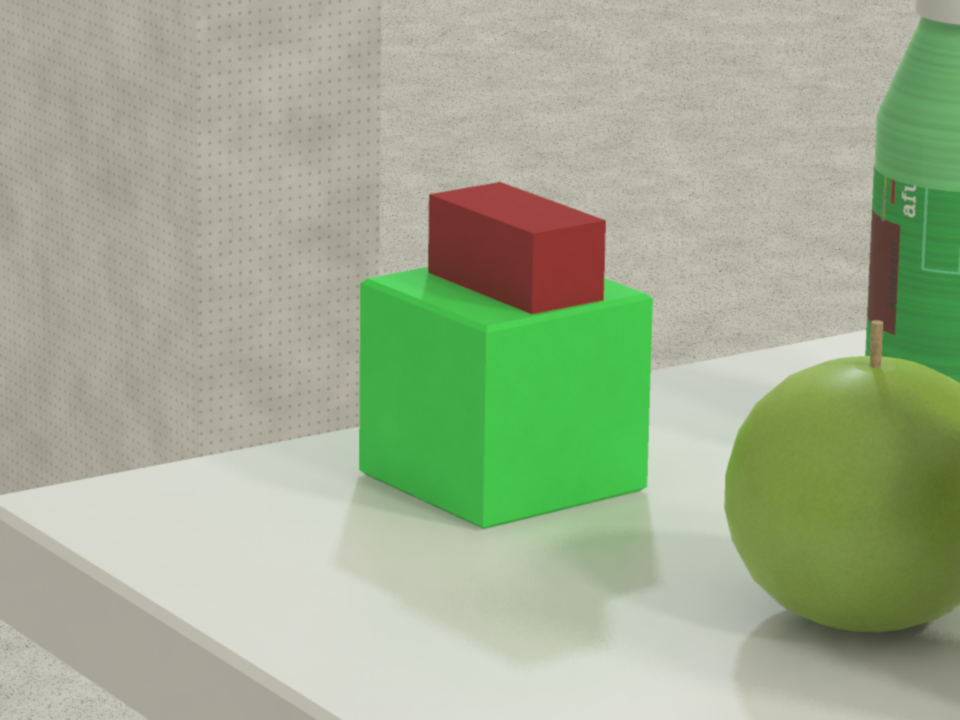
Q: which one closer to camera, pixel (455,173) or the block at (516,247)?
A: The block at (516,247).
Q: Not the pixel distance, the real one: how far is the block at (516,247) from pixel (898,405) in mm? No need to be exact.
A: 119 millimetres.
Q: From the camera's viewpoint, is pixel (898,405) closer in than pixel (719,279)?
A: Yes.
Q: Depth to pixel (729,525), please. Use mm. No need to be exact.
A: 882 millimetres.
